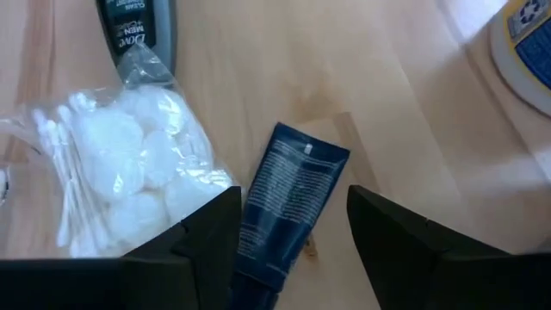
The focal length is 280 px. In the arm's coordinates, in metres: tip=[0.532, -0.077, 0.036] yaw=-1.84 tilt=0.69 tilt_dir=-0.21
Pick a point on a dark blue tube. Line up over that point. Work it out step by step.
Dark blue tube: at (289, 202)
Where the gripper would land: (298, 210)
Offset right in the picture ≈ -0.004 m
Offset up in the picture ≈ 0.004 m
Picture right, in the arm's axes = (cos(yaw), sin(yaw)) = (cos(-1.84), sin(-1.84)) = (-0.266, -0.964)
Picture up, in the arm's axes = (-sin(yaw), cos(yaw)) = (0.964, -0.266)
Move = offset right · picture right + offset up · picture up = -0.004 · (-0.266, -0.964) + 0.004 · (0.964, -0.266) = (0.005, 0.003) m
New position = tip + move = (0.532, -0.077) + (0.005, 0.003) = (0.537, -0.074) m
Distance to move = √(0.005² + 0.003²) = 0.006 m
Lined up to begin with (within 0.02 m)? 0.006 < 0.02, so yes
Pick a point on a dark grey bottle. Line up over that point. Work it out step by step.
Dark grey bottle: at (139, 31)
Where the gripper would land: (298, 210)
Offset right in the picture ≈ -0.084 m
Offset up in the picture ≈ 0.094 m
Picture right, in the arm's axes = (cos(yaw), sin(yaw)) = (cos(-1.84), sin(-1.84)) = (-0.266, -0.964)
Picture up, in the arm's axes = (-sin(yaw), cos(yaw)) = (0.964, -0.266)
Move = offset right · picture right + offset up · picture up = -0.084 · (-0.266, -0.964) + 0.094 · (0.964, -0.266) = (0.113, 0.056) m
New position = tip + move = (0.532, -0.077) + (0.113, 0.056) = (0.645, -0.021) m
Distance to move = √(0.113² + 0.056²) = 0.126 m
Lined up to begin with (within 0.02 m)? 0.126 ≥ 0.02, so no
